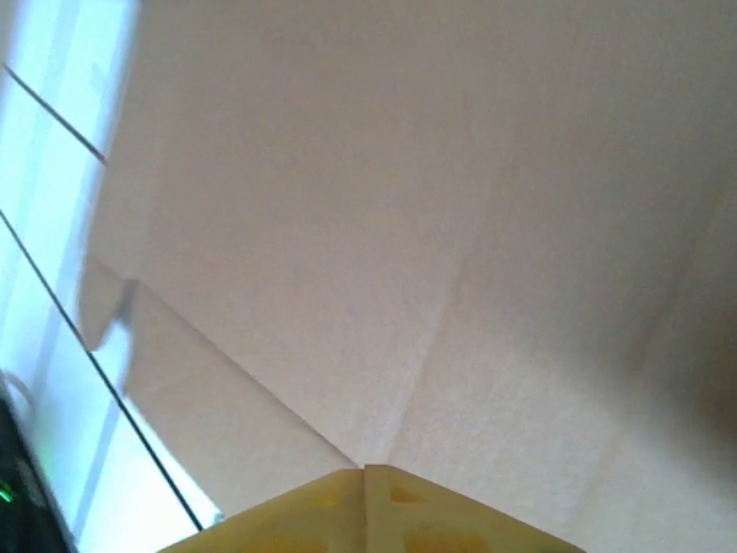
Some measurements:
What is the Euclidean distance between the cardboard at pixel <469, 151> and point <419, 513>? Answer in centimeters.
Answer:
Just about 10.9 centimeters.
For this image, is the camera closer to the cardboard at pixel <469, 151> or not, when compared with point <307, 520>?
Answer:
No.
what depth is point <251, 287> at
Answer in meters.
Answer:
It's 0.217 meters away.
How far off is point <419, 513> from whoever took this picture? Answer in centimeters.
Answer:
I'd estimate 7.4 centimeters.
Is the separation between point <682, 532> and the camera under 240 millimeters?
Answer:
Yes.
